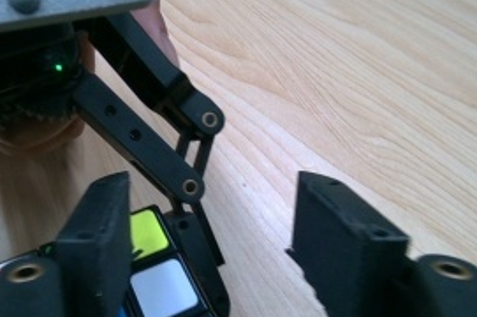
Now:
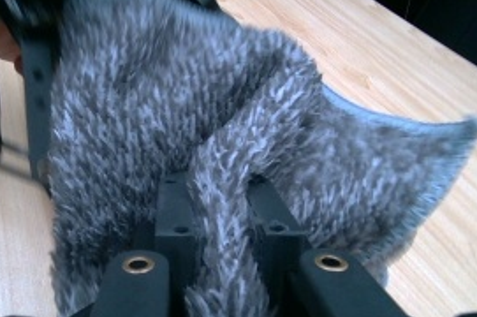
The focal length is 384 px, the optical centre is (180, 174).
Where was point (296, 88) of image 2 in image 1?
out of view
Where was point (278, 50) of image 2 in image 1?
out of view
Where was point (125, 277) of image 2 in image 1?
on the gripper
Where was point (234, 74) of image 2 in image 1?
out of view
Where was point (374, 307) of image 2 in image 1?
on the gripper
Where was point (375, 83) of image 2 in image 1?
out of view
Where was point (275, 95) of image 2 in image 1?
out of view
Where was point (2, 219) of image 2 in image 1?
out of view
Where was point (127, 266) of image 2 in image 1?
on the gripper
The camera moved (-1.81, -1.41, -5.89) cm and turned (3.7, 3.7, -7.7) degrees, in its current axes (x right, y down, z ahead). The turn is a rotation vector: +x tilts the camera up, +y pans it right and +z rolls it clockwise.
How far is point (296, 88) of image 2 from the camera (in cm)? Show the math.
In image 1: out of view, so can't triangulate
Depth by eye ≈ 9.9 cm
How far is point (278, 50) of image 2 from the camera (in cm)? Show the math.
In image 1: out of view, so can't triangulate
Depth by eye ≈ 10.3 cm
